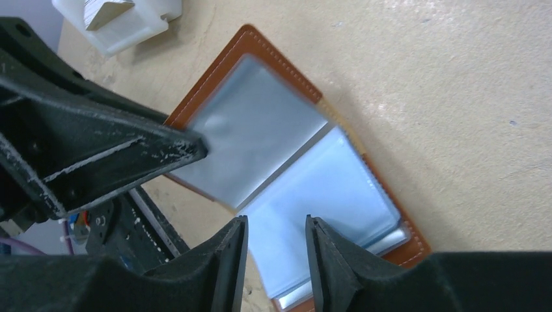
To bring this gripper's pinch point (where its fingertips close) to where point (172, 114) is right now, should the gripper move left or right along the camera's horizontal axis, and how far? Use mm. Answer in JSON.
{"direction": "left", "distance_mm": 61}

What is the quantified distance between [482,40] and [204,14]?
9.09 inches

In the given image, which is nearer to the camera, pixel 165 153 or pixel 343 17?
pixel 165 153

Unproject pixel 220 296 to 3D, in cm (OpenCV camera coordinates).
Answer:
(-1.6, 3.6, 7.5)

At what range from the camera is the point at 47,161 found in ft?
0.473

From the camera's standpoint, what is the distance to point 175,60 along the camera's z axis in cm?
29.6

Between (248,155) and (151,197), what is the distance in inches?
8.23

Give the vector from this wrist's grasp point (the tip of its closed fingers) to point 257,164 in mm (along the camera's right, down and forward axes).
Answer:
(-13, -24, 24)

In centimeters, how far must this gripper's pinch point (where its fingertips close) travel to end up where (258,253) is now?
4.8

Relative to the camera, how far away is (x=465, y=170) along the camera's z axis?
0.147 meters

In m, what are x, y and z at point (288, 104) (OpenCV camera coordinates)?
(0.004, -0.030, 0.152)

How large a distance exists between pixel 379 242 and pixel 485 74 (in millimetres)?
101

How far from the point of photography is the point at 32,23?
487 mm

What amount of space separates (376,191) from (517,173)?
0.223 feet

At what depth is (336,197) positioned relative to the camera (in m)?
0.151

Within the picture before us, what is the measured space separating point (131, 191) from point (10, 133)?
23.9 cm

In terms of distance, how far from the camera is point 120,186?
16.0 centimetres

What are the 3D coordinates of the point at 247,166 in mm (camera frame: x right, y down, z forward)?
(-21, 4, 174)

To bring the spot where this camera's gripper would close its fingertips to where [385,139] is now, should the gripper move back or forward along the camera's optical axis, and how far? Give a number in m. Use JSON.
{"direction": "forward", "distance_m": 0.023}

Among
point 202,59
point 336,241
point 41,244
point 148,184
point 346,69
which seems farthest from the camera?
point 41,244

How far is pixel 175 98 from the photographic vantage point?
0.297 m

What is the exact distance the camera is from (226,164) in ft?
0.575

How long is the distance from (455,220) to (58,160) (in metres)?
0.214

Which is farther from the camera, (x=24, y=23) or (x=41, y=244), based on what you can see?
(x=41, y=244)

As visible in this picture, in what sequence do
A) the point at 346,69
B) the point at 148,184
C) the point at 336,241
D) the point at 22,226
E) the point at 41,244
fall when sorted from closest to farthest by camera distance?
1. the point at 336,241
2. the point at 22,226
3. the point at 346,69
4. the point at 148,184
5. the point at 41,244

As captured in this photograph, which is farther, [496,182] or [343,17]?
[343,17]

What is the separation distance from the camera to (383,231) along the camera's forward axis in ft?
0.439
